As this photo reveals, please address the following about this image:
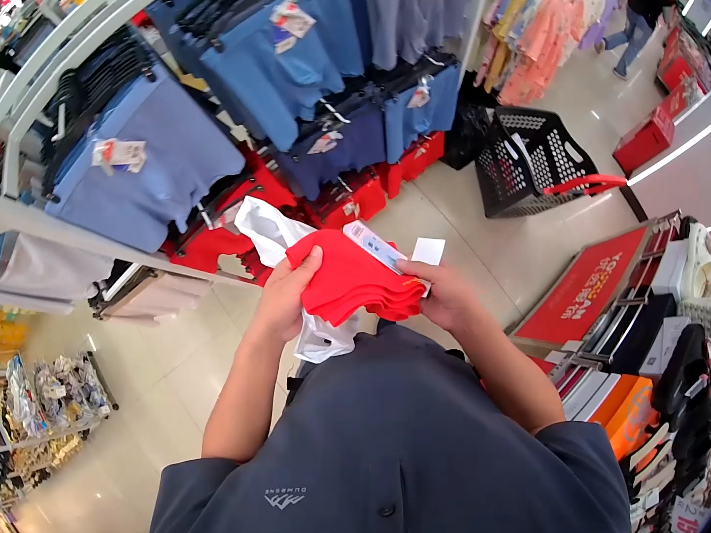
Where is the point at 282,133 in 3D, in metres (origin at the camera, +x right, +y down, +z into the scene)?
(-0.153, -0.285, 0.593)

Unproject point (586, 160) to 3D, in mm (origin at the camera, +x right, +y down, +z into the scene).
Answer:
(973, -417, 924)

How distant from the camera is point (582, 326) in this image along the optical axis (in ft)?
2.618

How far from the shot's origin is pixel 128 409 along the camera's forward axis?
4.469 feet

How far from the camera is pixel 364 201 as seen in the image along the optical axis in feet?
3.856

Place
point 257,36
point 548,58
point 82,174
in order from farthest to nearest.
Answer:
point 548,58, point 257,36, point 82,174

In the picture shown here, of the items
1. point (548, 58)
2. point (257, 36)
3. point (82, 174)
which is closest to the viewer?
point (82, 174)

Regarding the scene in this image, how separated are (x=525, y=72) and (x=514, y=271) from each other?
3.246ft

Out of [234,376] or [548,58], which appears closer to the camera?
[234,376]

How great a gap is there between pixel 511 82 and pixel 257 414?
138.1 centimetres

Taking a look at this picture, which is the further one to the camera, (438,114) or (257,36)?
(438,114)

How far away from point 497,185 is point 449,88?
22.41 inches

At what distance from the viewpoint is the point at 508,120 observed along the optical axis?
1.125 meters

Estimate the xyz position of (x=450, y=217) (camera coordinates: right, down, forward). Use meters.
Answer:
(0.504, -0.256, 1.543)

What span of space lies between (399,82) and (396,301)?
63.0cm

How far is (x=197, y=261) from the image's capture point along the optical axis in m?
0.747

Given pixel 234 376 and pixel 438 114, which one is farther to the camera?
pixel 438 114

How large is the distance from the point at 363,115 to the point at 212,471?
2.594 ft

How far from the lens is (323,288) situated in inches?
13.84

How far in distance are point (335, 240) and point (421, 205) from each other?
1224 mm

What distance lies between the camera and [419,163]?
1.235 meters

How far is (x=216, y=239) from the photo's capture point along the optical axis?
83.3 centimetres

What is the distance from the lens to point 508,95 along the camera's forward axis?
1040 millimetres
